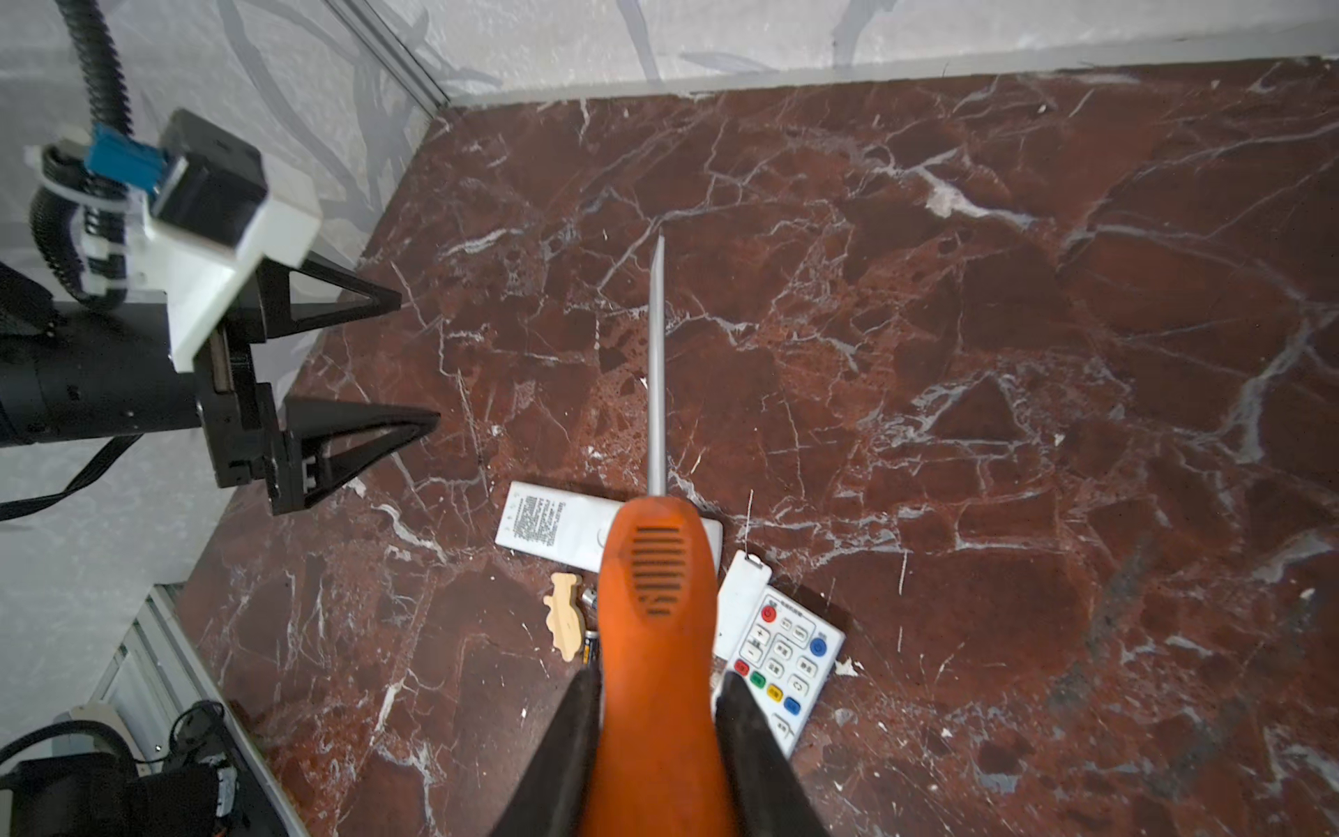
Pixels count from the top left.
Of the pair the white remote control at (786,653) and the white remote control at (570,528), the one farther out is the white remote control at (570,528).
